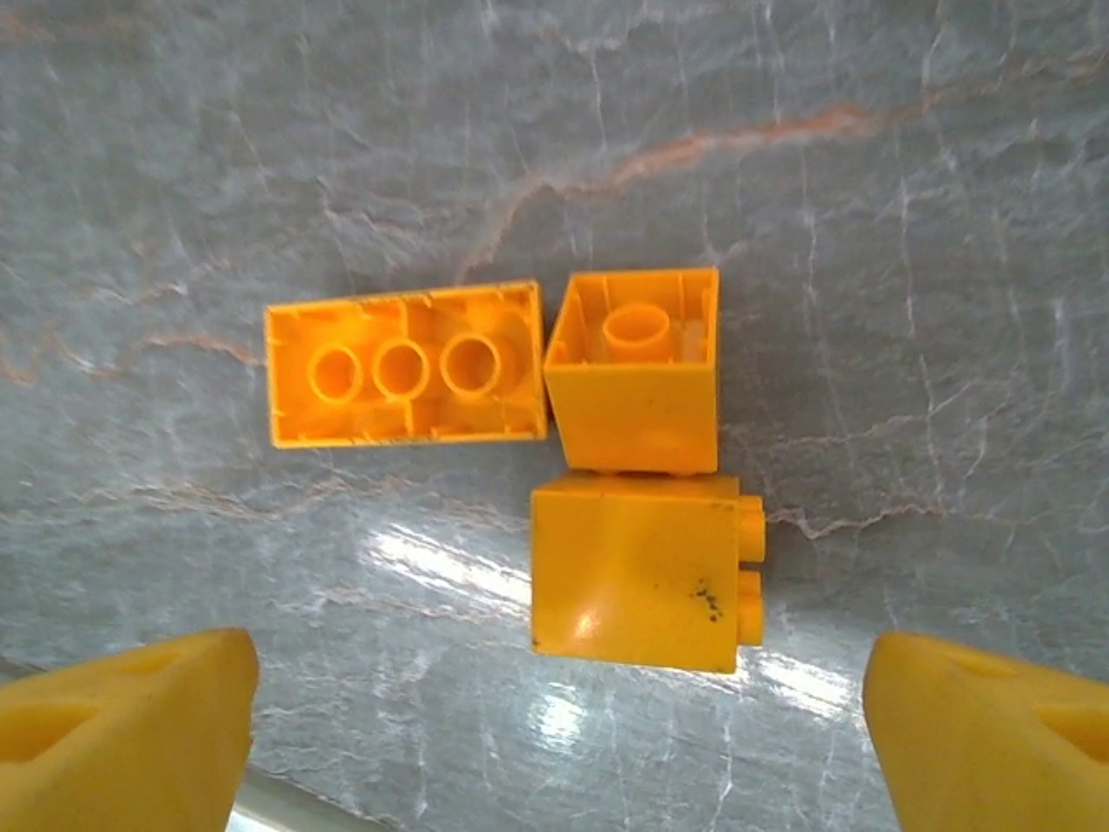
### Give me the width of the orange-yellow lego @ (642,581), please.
0.044 metres

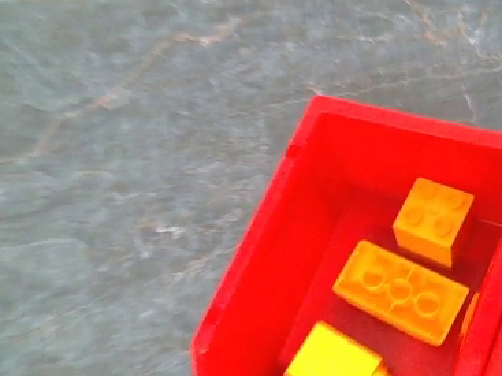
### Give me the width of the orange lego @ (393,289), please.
0.034 metres

